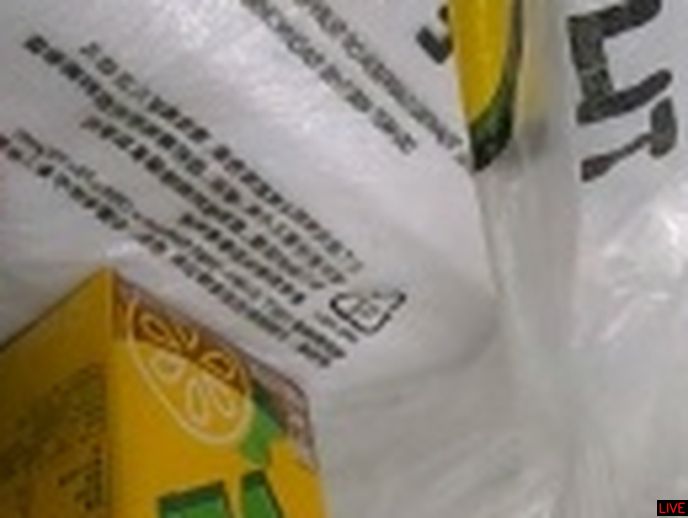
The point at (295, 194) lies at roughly 226 mm from the camera.
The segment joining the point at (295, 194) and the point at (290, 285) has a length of 25 mm.
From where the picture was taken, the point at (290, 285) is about 244 mm away.
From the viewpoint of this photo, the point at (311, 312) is 251 mm away.
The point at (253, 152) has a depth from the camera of 216 mm.
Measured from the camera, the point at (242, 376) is 247 mm away.
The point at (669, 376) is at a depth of 227 mm.
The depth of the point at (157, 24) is 193 mm.
